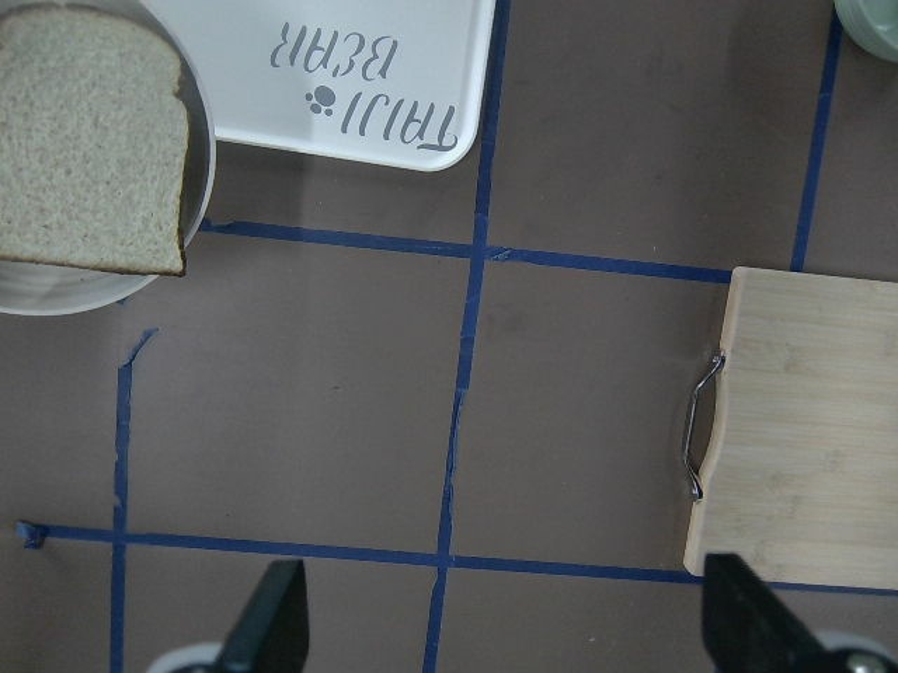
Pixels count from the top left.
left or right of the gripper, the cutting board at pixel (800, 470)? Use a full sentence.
The lateral correction needed for the cutting board at pixel (800, 470) is to the right.
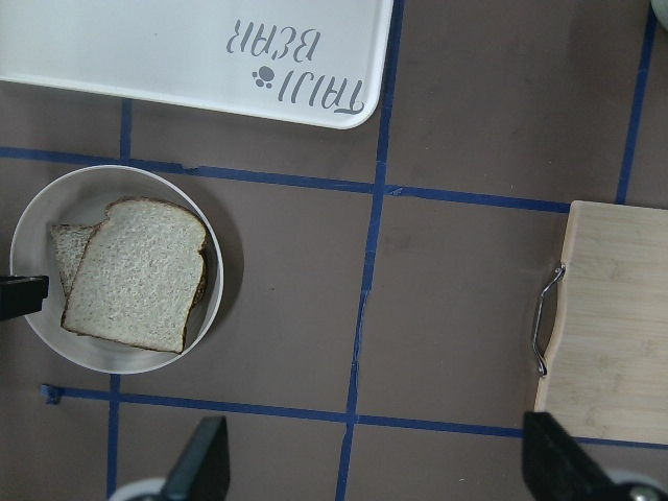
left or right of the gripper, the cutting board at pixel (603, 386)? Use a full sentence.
The lateral correction needed for the cutting board at pixel (603, 386) is to the right.
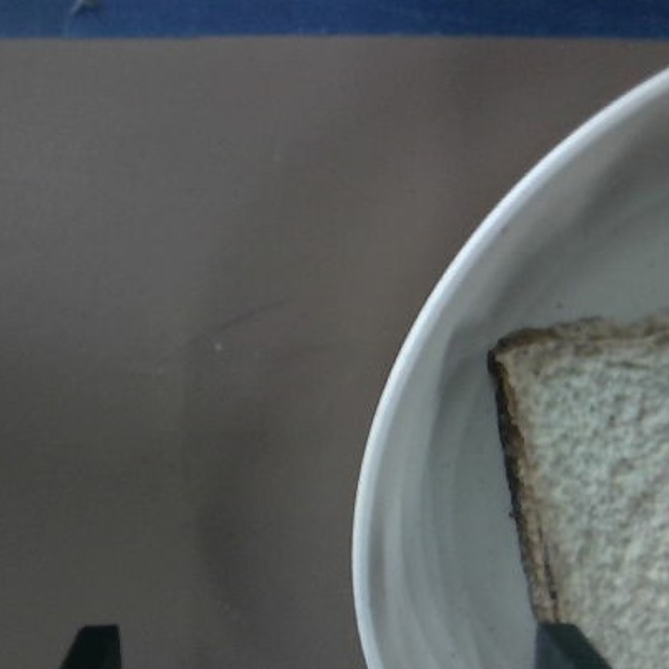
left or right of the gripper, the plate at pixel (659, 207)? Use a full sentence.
The lateral correction needed for the plate at pixel (659, 207) is to the right.
